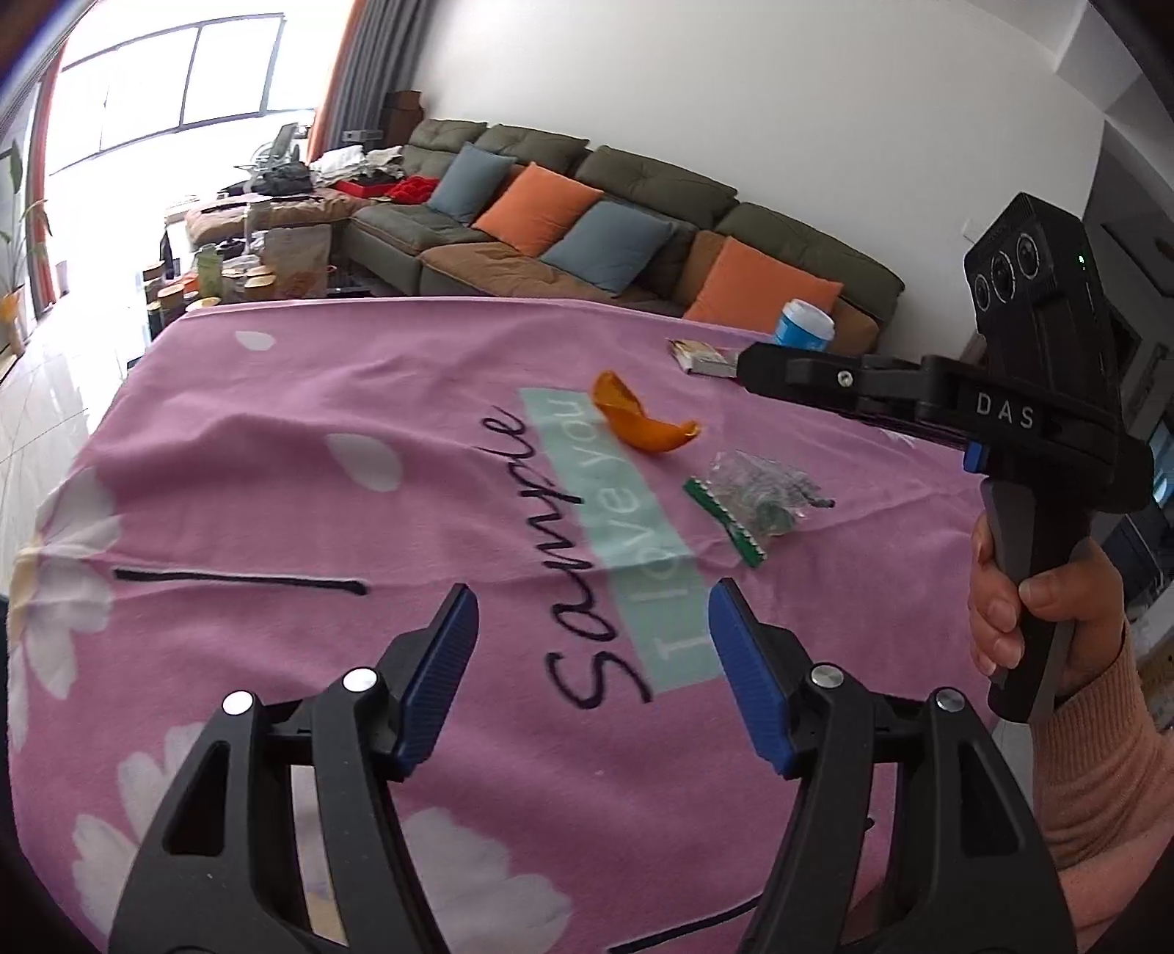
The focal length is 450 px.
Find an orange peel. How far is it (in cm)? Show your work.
Position in the image: (637, 417)
Edges: (591, 390), (682, 445)
Apparent span = √((682 − 591)² + (445 − 390)²) = 106 px
True span ≈ 6.1 cm
Distance = focal length × true span ÷ apparent span = 450 × 6.1 ÷ 106 = 25.9 cm
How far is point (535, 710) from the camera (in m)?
0.129
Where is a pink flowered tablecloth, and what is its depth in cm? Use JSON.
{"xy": [293, 476], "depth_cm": 16.0}
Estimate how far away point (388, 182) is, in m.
1.871
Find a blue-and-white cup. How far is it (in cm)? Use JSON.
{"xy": [804, 323], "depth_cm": 39.3}
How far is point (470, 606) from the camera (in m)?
0.107
